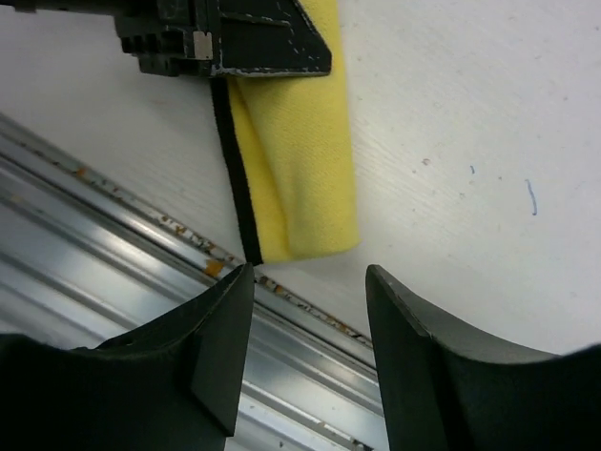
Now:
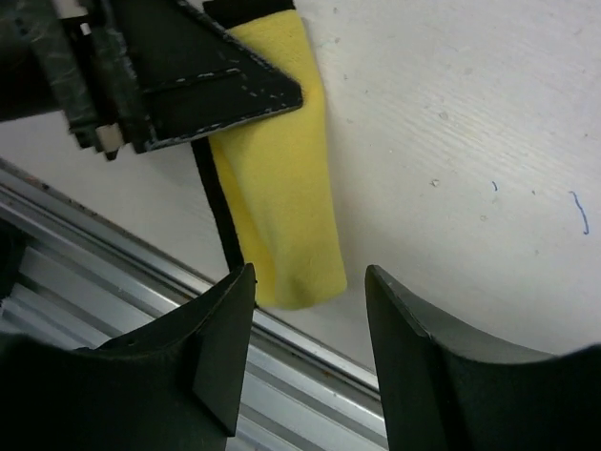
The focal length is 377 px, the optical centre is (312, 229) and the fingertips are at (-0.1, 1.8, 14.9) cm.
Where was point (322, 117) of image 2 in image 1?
[344, 90]
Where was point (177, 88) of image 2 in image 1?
[244, 22]
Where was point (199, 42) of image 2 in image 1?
out of view
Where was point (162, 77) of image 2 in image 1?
[235, 7]
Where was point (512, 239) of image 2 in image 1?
[482, 216]
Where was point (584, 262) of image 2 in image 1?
[532, 238]
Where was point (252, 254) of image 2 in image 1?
[263, 209]
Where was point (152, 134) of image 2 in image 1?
[220, 59]
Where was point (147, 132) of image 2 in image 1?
[218, 54]
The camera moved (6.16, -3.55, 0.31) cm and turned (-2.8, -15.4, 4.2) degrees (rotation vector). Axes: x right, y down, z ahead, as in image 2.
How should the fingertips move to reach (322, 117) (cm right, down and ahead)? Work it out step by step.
In image 1: (344, 90)
Lens distortion: small
Without the rotation = (344, 90) rotated by (2.8, 15.4, -4.2) degrees = (441, 54)
Parallax in x = 441 - 322 = 119 px
Pixels from centre = 441 - 312 = 129 px
Depth = (focal length × move right - pixels from centre × move ahead) / parallax = (377 × 6.16 - 129 × 0.31) / 119 = (2322.32 - 39.99) / 119 = 2282.33 / 119 = 19.2 cm
Right of the camera = (x - centre x) × depth / focal length = (322 - 312) × 19.2 / 377 = 0.5 cm
Down from the camera = (y - centre y) × depth / focal length = (117 - 229) × 19.2 / 377 = -5.7 cm
From the fingertips = (right, down, depth) - fingertips = (0.5, -5.7, 19.2) - (-0.1, 1.8, 14.9) = (0.6, -7.5, 4.3) cm
Would closing now pinch that exact spot? no
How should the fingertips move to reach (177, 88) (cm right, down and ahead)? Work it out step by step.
In image 1: (244, 22)
Lens distortion: small
Without the rotation = (244, 22) rotated by (2.8, 15.4, -4.2) degrees = (330, 3)
Parallax in x = 330 - 177 = 153 px
Pixels from centre = 330 - 312 = 18 px
Depth = (focal length × move right - pixels from centre × move ahead) / parallax = (377 × 6.16 - 18 × 0.31) / 153 = (2322.32 - 5.58) / 153 = 2316.74 / 153 = 15.1 cm
Right of the camera = (x - centre x) × depth / focal length = (177 - 312) × 15.1 / 377 = -5.4 cm
Down from the camera = (y - centre y) × depth / focal length = (88 - 229) × 15.1 / 377 = -5.6 cm
From the fingertips = (right, down, depth) - fingertips = (-5.4, -5.6, 15.1) - (-0.1, 1.8, 14.9) = (-5.3, -7.4, 0.2) cm
Would closing now pinch that exact spot? no
